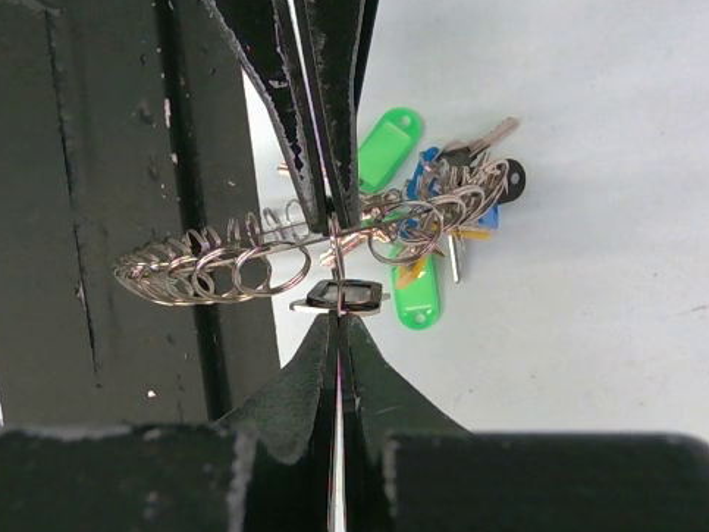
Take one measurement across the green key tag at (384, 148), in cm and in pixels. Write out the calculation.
True size ≈ 2.2 cm
Opposite edges: (368, 137), (403, 162)
Size in the image = √((403 - 368)² + (162 - 137)²) = 43 px
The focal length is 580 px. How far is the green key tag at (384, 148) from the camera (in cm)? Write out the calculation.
Depth = focal length · true size / size in the image = 580 · 2.2 / 43 = 29.7 cm
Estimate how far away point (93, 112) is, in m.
0.310
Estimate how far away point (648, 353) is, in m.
0.299
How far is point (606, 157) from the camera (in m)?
0.295
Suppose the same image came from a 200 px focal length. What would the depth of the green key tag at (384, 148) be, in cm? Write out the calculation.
Depth = focal length · true size / size in the image = 200 · 2.2 / 43 = 10.2 cm
